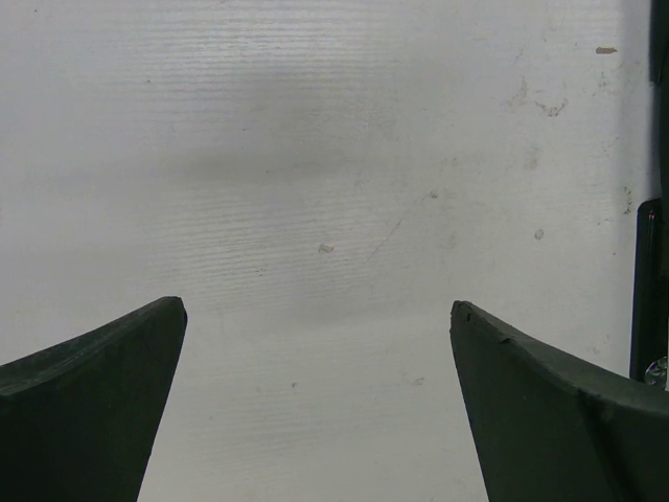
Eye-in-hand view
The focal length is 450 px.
Depth to point (304,227), please. 10.5 in
Depth to point (455,75), please. 9.8 in
Depth to point (189,59), please. 9.0 in
Depth to point (478,73), please. 9.8 in
Depth to point (153,212), please. 9.9 in
